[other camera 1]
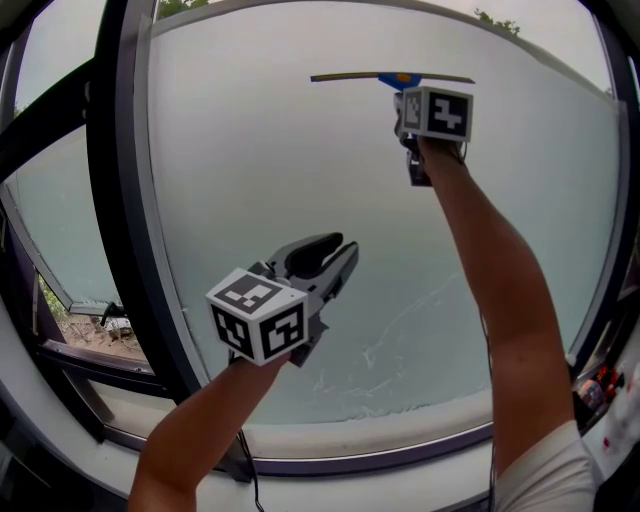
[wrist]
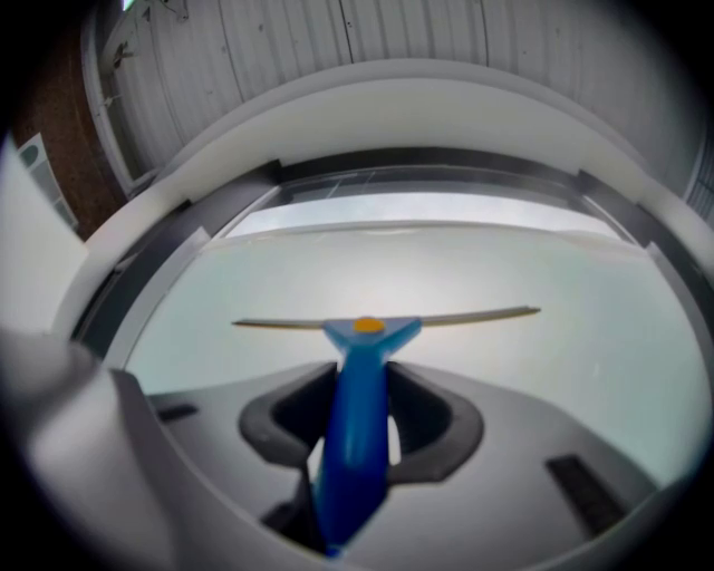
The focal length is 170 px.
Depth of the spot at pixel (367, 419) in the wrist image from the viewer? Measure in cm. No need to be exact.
Relative to the camera, the spot at pixel (367, 419) in the wrist image sits at a depth of 7 cm.
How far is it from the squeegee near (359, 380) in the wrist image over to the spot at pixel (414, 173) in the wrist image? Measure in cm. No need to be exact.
The squeegee near (359, 380) in the wrist image and the spot at pixel (414, 173) in the wrist image sit about 78 cm from each other.
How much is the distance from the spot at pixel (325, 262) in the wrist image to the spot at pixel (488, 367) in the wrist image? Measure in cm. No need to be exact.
Going straight from the spot at pixel (325, 262) in the wrist image to the spot at pixel (488, 367) in the wrist image covers 24 cm.
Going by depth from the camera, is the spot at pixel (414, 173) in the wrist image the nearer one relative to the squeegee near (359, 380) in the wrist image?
no
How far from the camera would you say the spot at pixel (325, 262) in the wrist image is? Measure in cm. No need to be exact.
The z-distance from the camera to the spot at pixel (325, 262) in the wrist image is 25 cm.
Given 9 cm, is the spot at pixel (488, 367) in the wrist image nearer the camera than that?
no
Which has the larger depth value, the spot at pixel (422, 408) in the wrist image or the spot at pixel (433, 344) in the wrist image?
Between the spot at pixel (433, 344) in the wrist image and the spot at pixel (422, 408) in the wrist image, the one that lies farther from the camera is the spot at pixel (433, 344) in the wrist image.
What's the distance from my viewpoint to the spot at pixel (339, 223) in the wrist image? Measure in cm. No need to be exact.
The z-distance from the camera to the spot at pixel (339, 223) in the wrist image is 31 cm.
